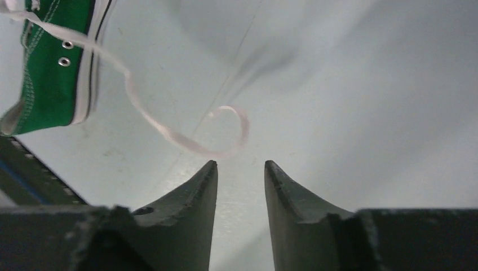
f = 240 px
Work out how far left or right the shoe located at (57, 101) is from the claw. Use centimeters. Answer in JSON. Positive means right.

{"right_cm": -18.6}

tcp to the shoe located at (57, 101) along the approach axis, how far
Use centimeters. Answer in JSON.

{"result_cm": 10.1}

